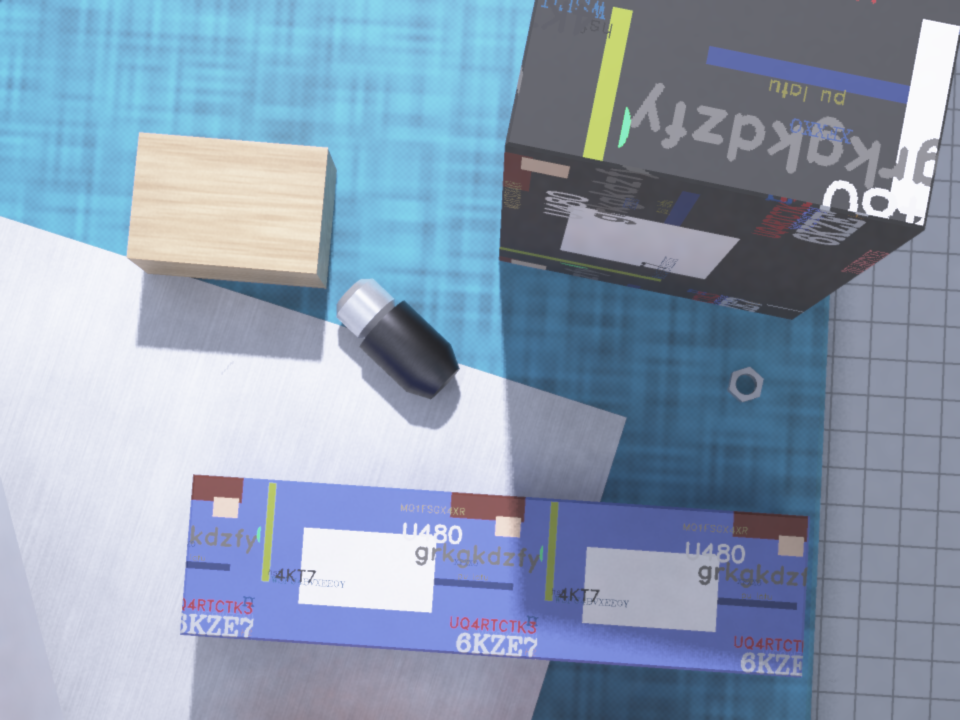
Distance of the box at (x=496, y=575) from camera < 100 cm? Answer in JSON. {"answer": true}
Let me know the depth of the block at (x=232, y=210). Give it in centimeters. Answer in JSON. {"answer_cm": 54.9}
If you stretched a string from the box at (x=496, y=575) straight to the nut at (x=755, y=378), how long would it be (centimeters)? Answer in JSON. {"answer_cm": 10.5}
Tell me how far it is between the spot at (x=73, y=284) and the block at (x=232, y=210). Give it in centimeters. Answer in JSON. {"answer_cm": 6.6}
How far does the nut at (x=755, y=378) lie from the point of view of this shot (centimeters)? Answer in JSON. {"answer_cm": 57.5}
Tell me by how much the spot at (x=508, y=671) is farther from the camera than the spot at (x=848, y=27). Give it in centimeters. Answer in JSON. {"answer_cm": 16.2}
